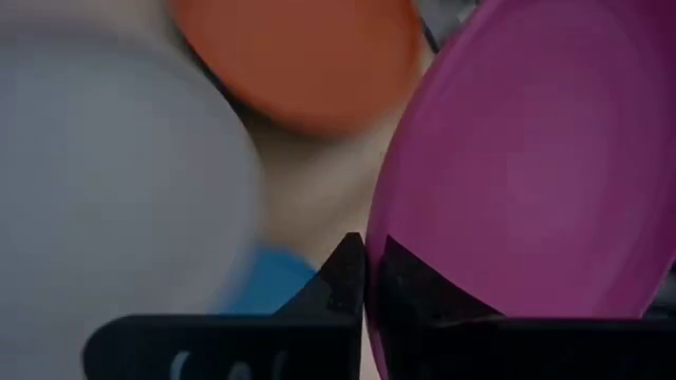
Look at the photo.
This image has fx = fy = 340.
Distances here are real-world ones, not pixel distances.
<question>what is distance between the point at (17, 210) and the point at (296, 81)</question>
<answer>0.177 metres</answer>
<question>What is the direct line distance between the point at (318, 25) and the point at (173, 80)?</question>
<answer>0.125 metres</answer>
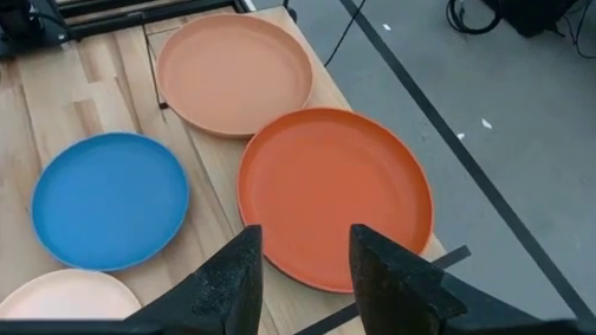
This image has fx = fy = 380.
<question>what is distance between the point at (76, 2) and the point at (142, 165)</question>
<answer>0.354 metres</answer>
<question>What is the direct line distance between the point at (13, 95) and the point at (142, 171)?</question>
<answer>0.252 metres</answer>
